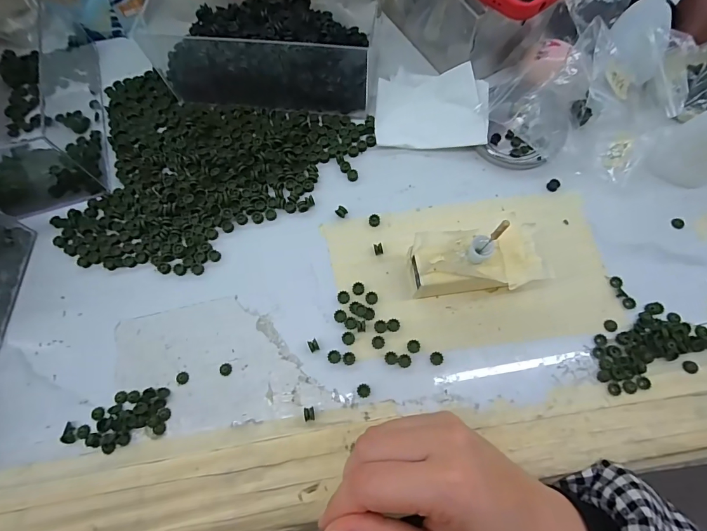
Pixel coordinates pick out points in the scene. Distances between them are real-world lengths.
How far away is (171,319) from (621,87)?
0.388 m

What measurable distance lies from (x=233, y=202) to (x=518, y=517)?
26.7cm

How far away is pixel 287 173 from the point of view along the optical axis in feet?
0.994

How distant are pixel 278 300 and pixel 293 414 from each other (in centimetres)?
7.9

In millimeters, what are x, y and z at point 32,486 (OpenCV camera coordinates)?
(-203, 140, 237)

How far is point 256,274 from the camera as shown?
28.2 centimetres

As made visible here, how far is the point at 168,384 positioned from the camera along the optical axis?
0.842 feet

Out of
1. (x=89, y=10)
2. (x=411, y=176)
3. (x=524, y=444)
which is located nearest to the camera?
(x=524, y=444)

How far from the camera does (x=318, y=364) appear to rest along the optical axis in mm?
257

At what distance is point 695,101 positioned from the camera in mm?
297

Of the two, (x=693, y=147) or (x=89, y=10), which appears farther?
(x=89, y=10)

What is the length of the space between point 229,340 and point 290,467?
0.093 metres

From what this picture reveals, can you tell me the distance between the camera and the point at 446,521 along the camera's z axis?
0.551 feet

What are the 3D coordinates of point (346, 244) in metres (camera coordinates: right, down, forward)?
(-0.005, -0.016, 0.286)

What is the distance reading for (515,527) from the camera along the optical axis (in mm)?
174

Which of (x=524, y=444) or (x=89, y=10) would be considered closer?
(x=524, y=444)

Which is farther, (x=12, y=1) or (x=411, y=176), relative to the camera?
(x=12, y=1)

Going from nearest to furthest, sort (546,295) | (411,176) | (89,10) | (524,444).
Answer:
(524,444)
(546,295)
(411,176)
(89,10)

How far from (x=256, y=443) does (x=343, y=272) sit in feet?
0.417

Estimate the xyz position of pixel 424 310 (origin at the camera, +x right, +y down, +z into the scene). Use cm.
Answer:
(5.1, 3.2, 26.6)

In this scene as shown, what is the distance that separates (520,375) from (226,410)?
19.7 centimetres

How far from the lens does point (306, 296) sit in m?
0.274

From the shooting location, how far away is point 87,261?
284 millimetres
